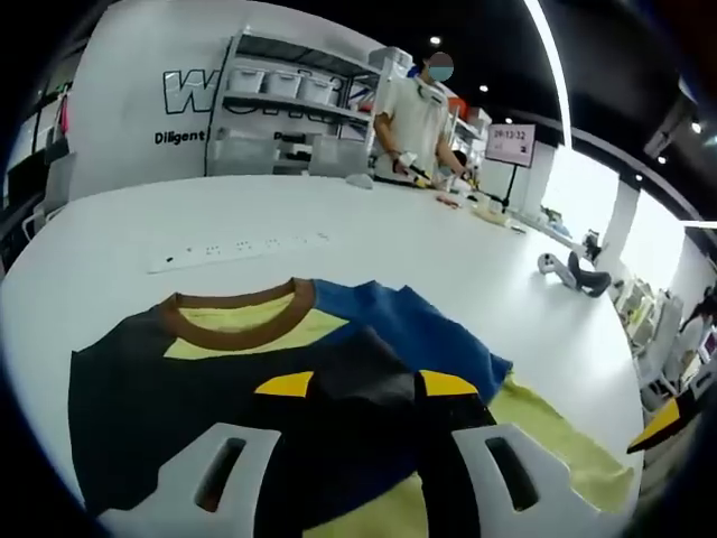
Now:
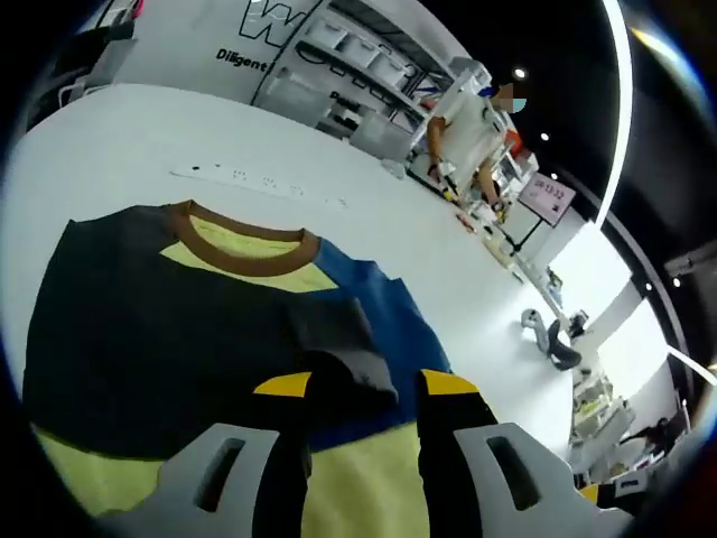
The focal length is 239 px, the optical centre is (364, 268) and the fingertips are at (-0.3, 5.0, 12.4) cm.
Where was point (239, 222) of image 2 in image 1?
[227, 297]
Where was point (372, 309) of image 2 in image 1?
[388, 329]
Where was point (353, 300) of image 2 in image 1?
[366, 329]
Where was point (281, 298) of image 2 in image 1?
[294, 357]
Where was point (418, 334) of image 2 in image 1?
[444, 332]
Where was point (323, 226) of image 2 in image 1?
[311, 268]
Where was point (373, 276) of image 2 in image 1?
[379, 295]
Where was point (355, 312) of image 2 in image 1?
[371, 340]
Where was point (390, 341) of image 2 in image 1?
[415, 351]
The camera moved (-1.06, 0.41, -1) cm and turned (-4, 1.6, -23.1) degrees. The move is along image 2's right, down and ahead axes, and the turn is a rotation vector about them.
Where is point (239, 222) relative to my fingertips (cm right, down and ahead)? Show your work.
Same point in image 1: (227, 297)
Lens distortion: too large to triangulate
Depth ~ 19.2 cm
Right of the camera ~ -11.3 cm
Down from the camera ~ -4.2 cm
From the fingertips = (right, down, depth) - fingertips = (-11.3, -4.2, 19.2) - (-0.3, 5.0, 12.4) = (-11.0, -9.2, 6.8) cm
Between the fingers? no
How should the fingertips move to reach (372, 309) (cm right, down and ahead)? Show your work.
Same point in image 1: (388, 329)
Lens distortion: small
With the camera's turn undone = (388, 329) rotated by (4, -1.6, 23.1) degrees = (359, 315)
Shift in x = 359 - 372 = -13 px
Pixels from centre = 359 - 364 = -5 px
Depth = (focal length * move right - pixels from centre * move ahead) / shift = (239 * (-1.06) - (-5) * (-1)) / (-13) = (-253.34 - 5) / (-13) = -258.34 / (-13) = 19.9 cm
Right of the camera = (x - centre x) * depth / focal length = (372 - 364) * 19.9 / 239 = 0.7 cm
Down from the camera = (y - centre y) * depth / focal length = (309 - 268) * 19.9 / 239 = 3.4 cm
From the fingertips = (right, down, depth) - fingertips = (0.7, 3.4, 19.9) - (-0.3, 5.0, 12.4) = (1.0, -1.6, 7.5) cm
Between the fingers? no
